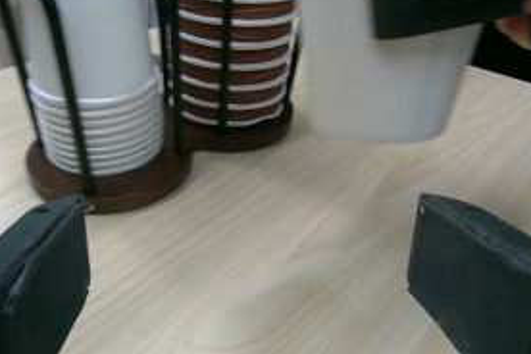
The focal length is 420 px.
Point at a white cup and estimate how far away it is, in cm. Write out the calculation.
Pixel: (383, 83)
Opposite edges: (304, 49), (472, 49)
Apparent size = 472 - 304 = 168 px
Physical size ≈ 5.6 cm
Distance from the camera = focal length × physical size / apparent size = 420 × 5.6 / 168 = 14.0 cm
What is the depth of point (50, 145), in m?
0.249
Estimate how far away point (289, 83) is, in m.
0.312
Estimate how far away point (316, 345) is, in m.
0.182
